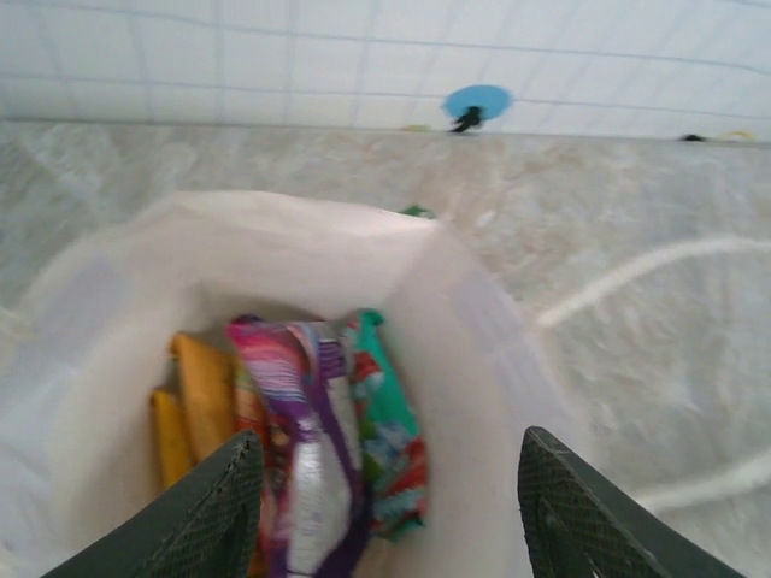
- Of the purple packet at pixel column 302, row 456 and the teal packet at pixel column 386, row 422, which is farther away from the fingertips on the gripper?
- The teal packet
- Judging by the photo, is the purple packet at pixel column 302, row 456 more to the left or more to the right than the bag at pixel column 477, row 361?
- Left
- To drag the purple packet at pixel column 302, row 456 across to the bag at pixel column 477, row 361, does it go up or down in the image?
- Up
